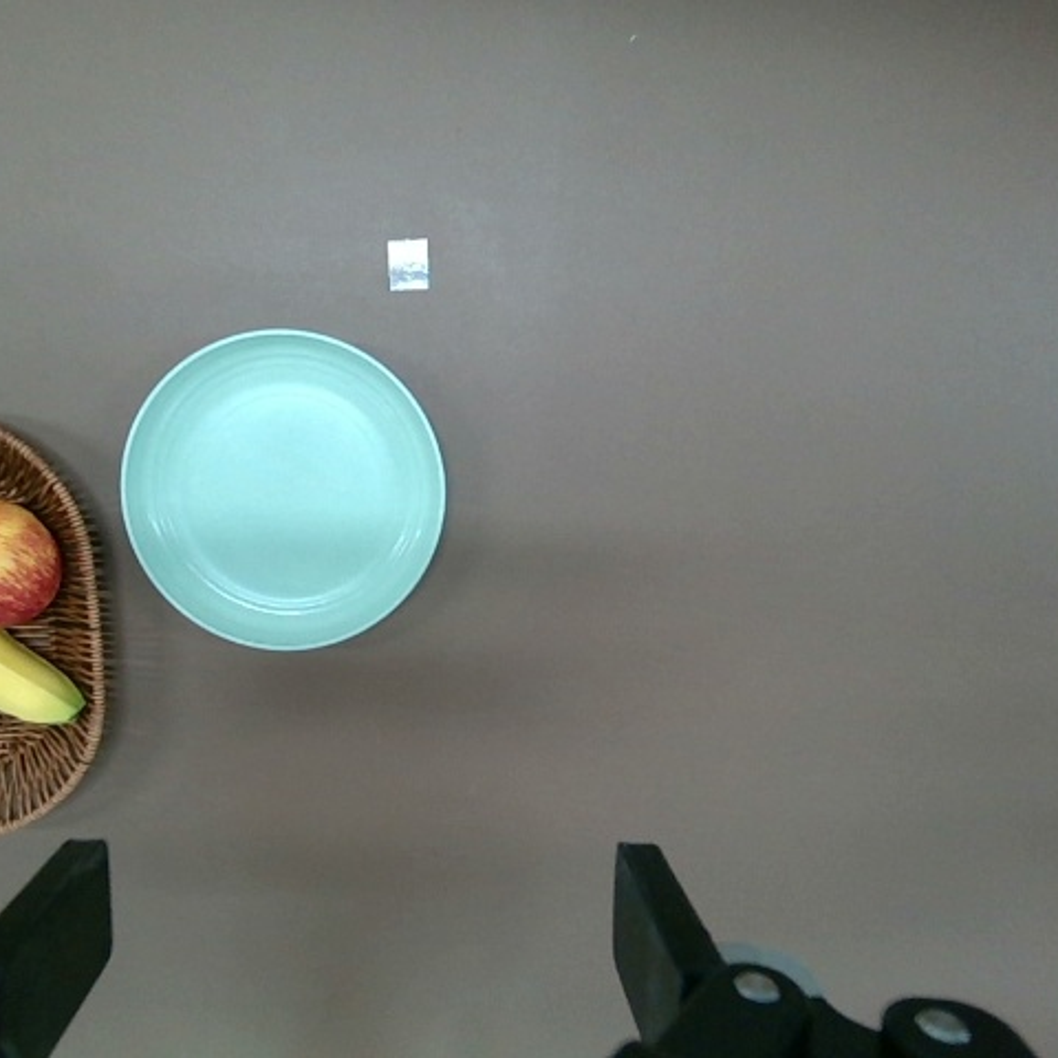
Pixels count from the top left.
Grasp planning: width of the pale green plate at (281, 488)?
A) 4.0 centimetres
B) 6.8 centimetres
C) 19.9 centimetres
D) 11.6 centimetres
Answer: C)
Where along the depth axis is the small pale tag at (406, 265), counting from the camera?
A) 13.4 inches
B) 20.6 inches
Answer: B)
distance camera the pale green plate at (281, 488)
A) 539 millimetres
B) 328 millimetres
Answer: A)
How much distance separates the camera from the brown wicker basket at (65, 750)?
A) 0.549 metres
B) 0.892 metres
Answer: A)
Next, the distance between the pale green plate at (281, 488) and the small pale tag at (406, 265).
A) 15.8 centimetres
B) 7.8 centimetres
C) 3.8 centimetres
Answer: A)
